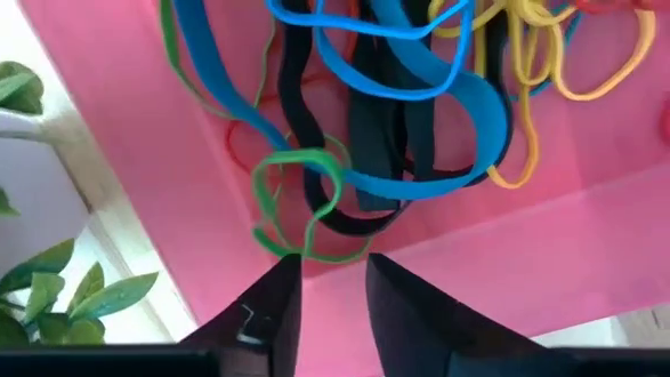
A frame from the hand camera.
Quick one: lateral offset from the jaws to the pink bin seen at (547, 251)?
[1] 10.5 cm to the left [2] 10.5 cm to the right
[2]
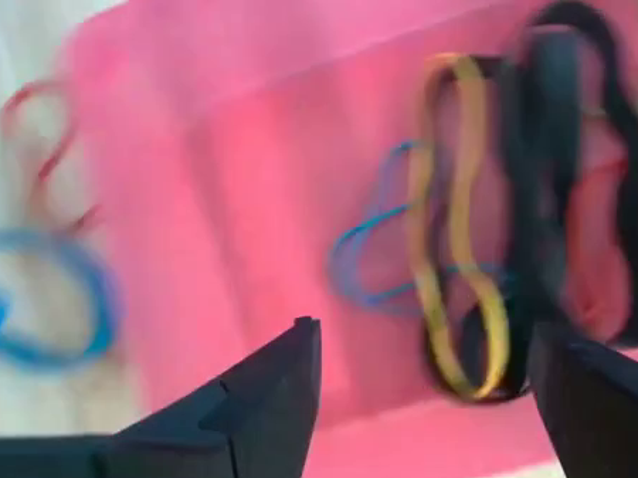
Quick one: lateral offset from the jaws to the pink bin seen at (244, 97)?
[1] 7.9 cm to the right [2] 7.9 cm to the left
[2]
